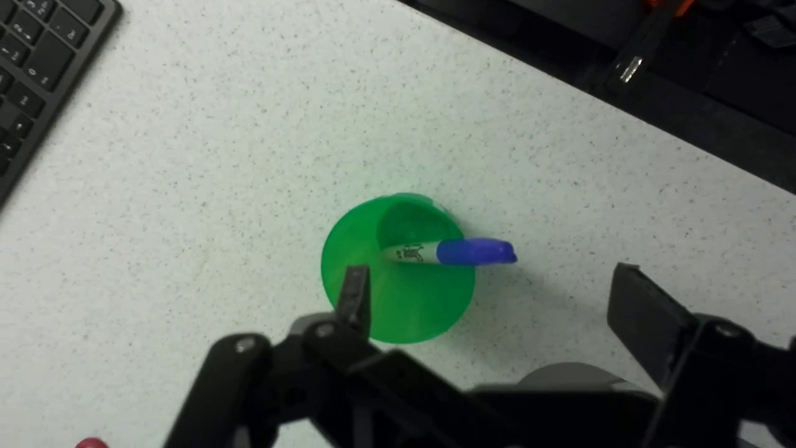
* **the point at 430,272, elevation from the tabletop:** 5.3 centimeters
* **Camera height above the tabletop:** 29.2 centimeters
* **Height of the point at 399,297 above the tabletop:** 5.5 centimeters
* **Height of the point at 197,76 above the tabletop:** 0.0 centimeters
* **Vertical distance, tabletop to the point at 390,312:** 6.4 centimeters
